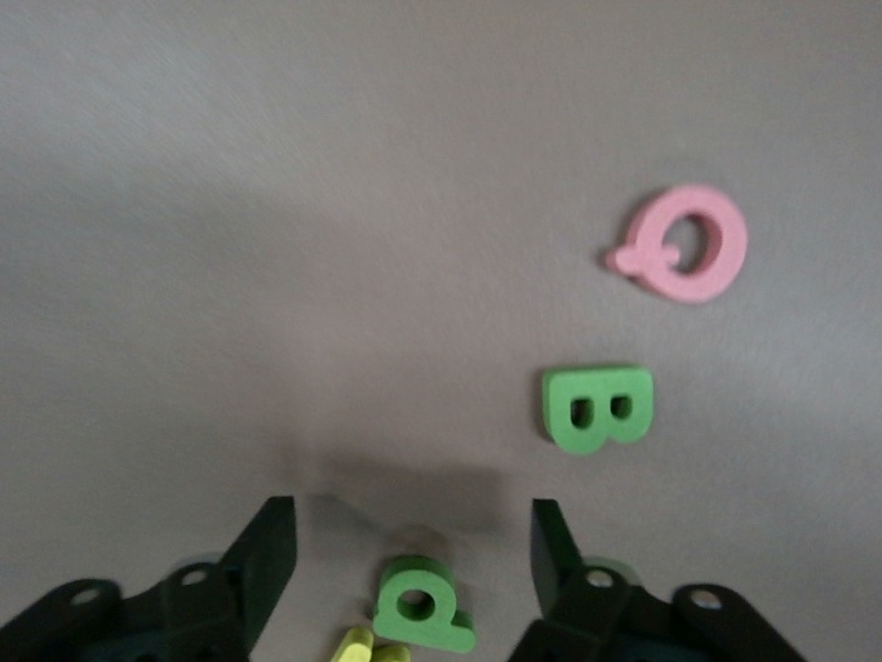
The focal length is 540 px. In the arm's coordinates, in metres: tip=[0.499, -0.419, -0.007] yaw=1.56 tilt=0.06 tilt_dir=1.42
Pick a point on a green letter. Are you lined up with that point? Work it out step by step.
Green letter: at (421, 607)
Going straight down, the gripper lands at: (412, 532)
Error right in the picture ~ 0.002 m
Error up in the picture ~ -0.024 m
Picture right, in the arm's axes = (cos(yaw), sin(yaw)) = (cos(1.56), sin(1.56)) = (0.011, 1.000)
Picture up, in the arm's axes = (-sin(yaw), cos(yaw)) = (-1.000, 0.011)
Move = error right * picture right + error up * picture up = 0.002 * (0.011, 1.000) + (-0.024) * (-1.000, 0.011) = (0.024, 0.002) m
Goal = tip + move = (0.499, -0.419) + (0.024, 0.002) = (0.523, -0.417) m
Length of the move = sqrt(0.024**2 + 0.002**2) = 0.024 m
Lined up (within 0.02 m)? 0.024 >= 0.02, so no
